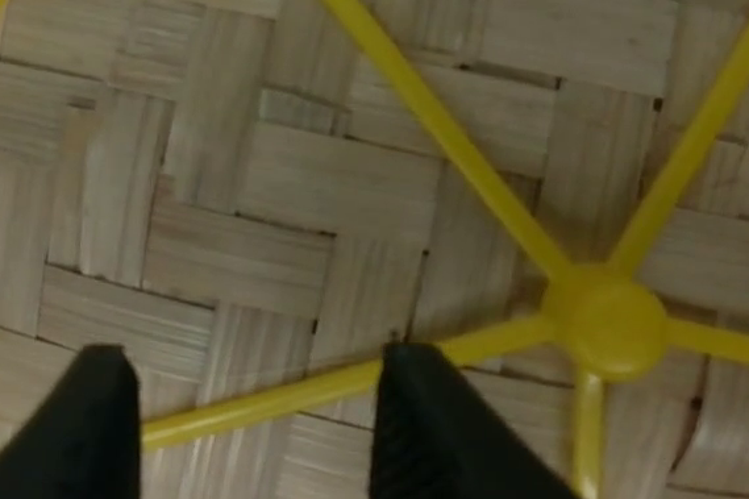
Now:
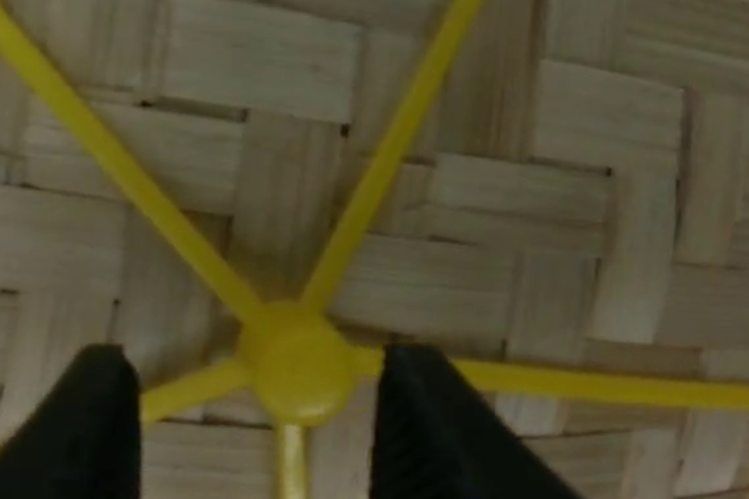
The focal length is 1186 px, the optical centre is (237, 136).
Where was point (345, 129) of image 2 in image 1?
[658, 103]
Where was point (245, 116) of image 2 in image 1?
[559, 84]
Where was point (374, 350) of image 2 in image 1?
[680, 319]
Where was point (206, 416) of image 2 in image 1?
[504, 368]
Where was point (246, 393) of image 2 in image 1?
[548, 348]
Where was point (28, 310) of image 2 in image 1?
[344, 252]
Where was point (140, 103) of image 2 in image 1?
[459, 66]
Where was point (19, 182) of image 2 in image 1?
[342, 134]
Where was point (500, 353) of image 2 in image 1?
out of view
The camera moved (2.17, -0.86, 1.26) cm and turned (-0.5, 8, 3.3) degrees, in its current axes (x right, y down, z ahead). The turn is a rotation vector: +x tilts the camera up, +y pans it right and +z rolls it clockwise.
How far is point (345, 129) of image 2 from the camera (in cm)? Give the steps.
Same point in image 1: (658, 103)
Lens distortion: small
Without the rotation = (658, 103) rotated by (0.5, -8, -3.3) degrees = (477, 75)
Disparity in x = 477 − 345 = 132 px
Pixels from centre = 477 − 237 = 240 px
Depth = (focal length × move right − pixels from centre × move ahead) ÷ disparity = (1186 × 2.17 − 240 × 1.26) ÷ 132 = (2573.62 − 302.4) ÷ 132 = 2271.22 ÷ 132 = 17.2 cm
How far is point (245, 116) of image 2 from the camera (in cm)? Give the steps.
Same point in image 1: (559, 84)
Lens distortion: small
Without the rotation = (559, 84) rotated by (0.5, -8, -3.3) degrees = (383, 62)
Disparity in x = 383 − 245 = 138 px
Pixels from centre = 383 − 237 = 146 px
Depth = (focal length × move right − pixels from centre × move ahead) ÷ disparity = (1186 × 2.17 − 146 × 1.26) ÷ 138 = (2573.62 − 183.96) ÷ 138 = 2389.66 ÷ 138 = 17.3 cm
